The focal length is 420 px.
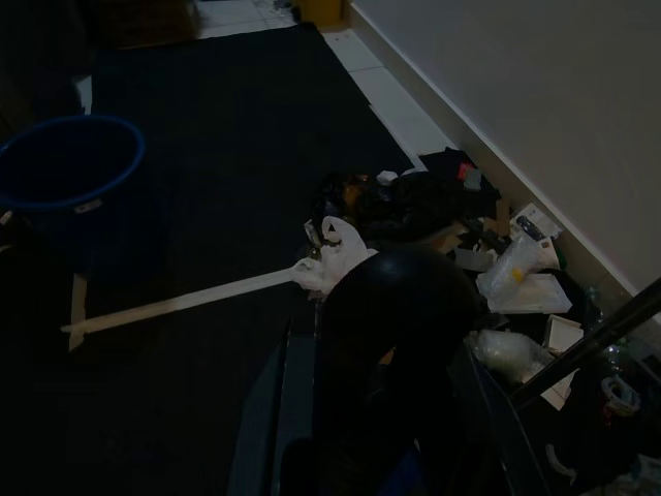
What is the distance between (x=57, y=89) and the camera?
1110 mm

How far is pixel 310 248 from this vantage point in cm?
95.4

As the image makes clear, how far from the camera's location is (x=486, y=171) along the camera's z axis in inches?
44.09

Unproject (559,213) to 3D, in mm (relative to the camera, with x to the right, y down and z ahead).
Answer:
(507, -76, 920)

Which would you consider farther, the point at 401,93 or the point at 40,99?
the point at 401,93

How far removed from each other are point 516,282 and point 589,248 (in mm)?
179

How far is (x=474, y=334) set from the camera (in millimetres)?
794

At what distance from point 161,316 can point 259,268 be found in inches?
8.80

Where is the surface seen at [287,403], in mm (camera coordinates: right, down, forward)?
(-7, 26, 68)

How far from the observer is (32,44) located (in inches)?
40.18

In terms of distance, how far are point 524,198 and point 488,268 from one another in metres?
0.231

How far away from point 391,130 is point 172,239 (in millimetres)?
716

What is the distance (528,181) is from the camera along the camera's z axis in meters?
0.992

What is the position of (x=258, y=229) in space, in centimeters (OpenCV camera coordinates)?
(-17.2, -4.2, 100.4)

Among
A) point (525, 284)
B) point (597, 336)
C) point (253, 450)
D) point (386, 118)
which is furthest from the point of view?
point (386, 118)

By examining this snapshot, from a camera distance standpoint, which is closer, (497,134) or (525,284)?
(525,284)

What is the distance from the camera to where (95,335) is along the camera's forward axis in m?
0.821

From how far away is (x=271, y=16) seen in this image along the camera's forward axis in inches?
71.46

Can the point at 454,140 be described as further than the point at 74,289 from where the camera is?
Yes

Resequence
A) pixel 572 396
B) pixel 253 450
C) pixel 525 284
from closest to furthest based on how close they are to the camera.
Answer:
1. pixel 253 450
2. pixel 572 396
3. pixel 525 284

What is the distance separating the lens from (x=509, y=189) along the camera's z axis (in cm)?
104.8

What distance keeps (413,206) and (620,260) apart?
418mm

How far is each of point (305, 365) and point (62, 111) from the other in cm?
129.4
